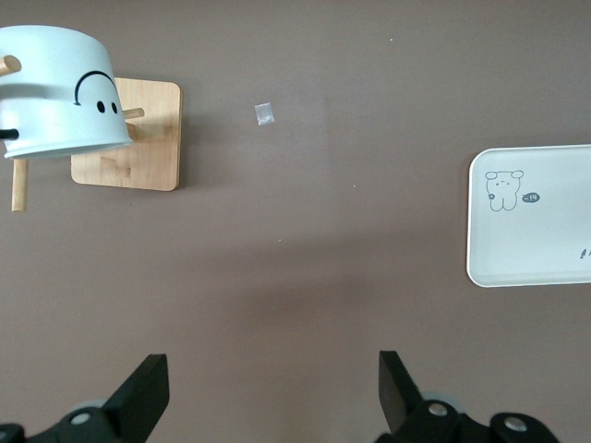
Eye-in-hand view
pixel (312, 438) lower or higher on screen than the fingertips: Lower.
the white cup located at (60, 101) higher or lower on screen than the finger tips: Higher.
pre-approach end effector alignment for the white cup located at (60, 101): 16.6 centimetres to the left, 14.5 centimetres up.
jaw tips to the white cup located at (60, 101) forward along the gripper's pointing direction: 11.1 centimetres.
